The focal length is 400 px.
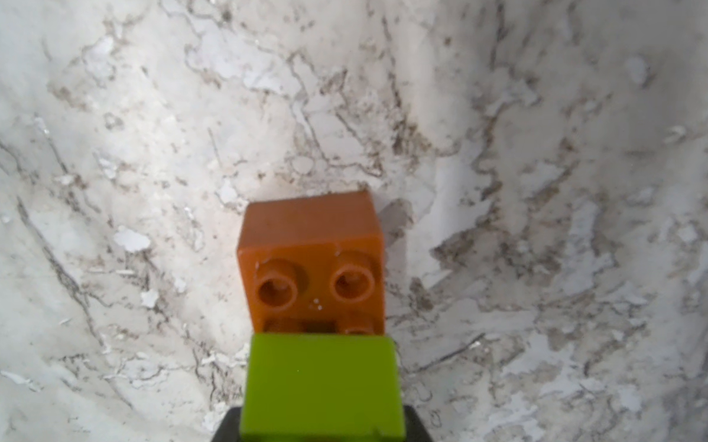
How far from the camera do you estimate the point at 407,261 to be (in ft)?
0.373

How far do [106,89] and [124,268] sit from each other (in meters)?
0.046

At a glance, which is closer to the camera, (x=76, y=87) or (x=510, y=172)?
(x=76, y=87)

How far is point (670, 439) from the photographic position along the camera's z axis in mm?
173

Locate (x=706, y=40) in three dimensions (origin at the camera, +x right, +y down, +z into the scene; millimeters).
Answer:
(76, -37, 94)

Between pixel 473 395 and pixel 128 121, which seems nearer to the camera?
pixel 128 121

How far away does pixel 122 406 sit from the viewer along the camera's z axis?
0.129 m

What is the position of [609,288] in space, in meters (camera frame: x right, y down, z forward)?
(0.075, 0.018, 0.128)

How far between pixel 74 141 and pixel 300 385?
72 mm

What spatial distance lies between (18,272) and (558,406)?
17.9cm

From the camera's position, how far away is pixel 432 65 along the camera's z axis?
0.088 m

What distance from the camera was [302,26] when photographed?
80 mm

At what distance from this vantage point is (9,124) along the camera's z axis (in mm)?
81

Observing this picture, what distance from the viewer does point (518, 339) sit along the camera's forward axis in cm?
13.4

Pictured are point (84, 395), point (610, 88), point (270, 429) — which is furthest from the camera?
point (84, 395)

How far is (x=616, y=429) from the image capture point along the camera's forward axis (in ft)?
0.543

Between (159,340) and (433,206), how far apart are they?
8.9 centimetres

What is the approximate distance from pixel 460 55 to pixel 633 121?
0.047 m

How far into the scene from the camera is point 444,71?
0.293 ft

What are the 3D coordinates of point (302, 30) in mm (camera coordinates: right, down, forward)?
(-11, -37, 81)

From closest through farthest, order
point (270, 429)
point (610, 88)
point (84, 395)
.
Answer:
1. point (270, 429)
2. point (610, 88)
3. point (84, 395)

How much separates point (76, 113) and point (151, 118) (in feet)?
0.054

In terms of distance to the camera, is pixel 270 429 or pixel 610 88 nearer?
pixel 270 429
